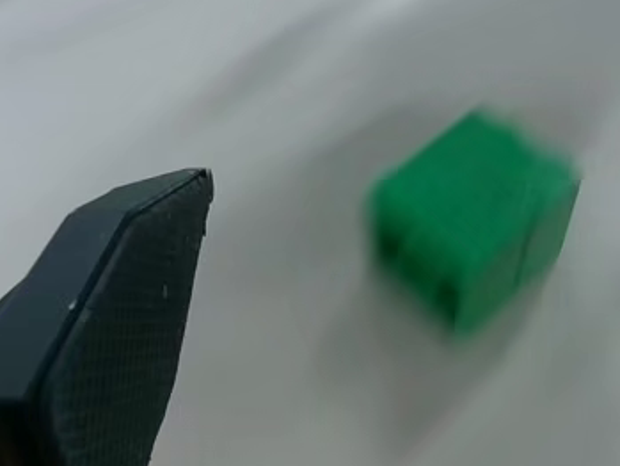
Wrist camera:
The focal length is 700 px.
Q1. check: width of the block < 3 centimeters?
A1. No.

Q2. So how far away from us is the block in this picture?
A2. 15.6 centimeters.

